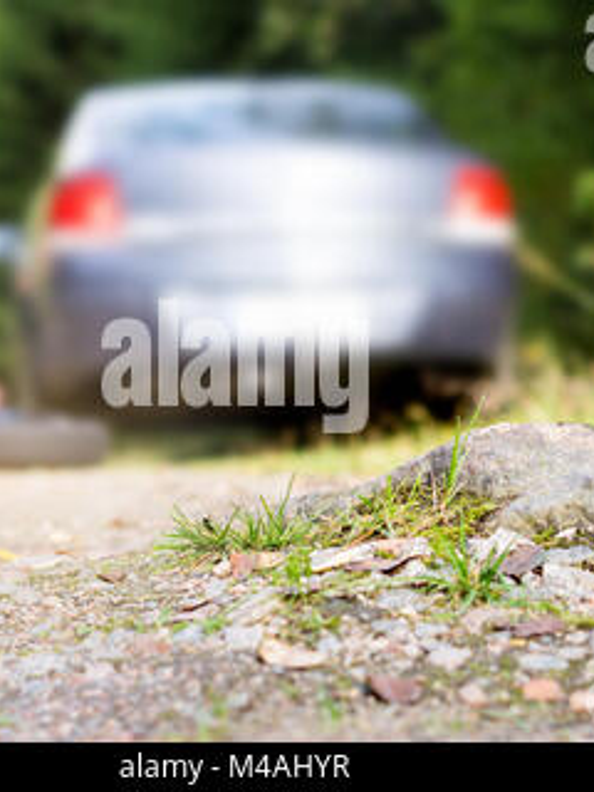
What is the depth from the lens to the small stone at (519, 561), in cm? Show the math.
Edges: (502, 573), (542, 548)
Physical span parallel to the image plane ≈ 9.7 cm
Apparent span = √((542 - 502)² + (573 - 548)²) = 47 px
Focal length ≈ 1200 px
Depth = focal length · physical span / apparent span = 1200 · 9.7 / 47 = 247.7 cm
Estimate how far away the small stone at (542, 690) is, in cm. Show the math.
Edges: (521, 691), (563, 691)
Physical span parallel to the image plane ≈ 7.3 cm
Apparent span = 563 - 521 = 42 px
Depth = focal length · physical span / apparent span = 1200 · 7.3 / 42 = 208.6 cm
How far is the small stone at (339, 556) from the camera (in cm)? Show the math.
Edges: (310, 565), (375, 555)
Physical span parallel to the image plane ≈ 13.8 cm
Apparent span = √((375 - 310)² + (565 - 555)²) = 66 px
Depth = focal length · physical span / apparent span = 1200 · 13.8 / 66 = 250.9 cm
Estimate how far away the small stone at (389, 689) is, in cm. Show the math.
Edges: (364, 684), (421, 693)
Physical span parallel to the image plane ≈ 10.1 cm
Apparent span = √((421 - 364)² + (693 - 684)²) = 58 px
Depth = focal length · physical span / apparent span = 1200 · 10.1 / 58 = 209.0 cm
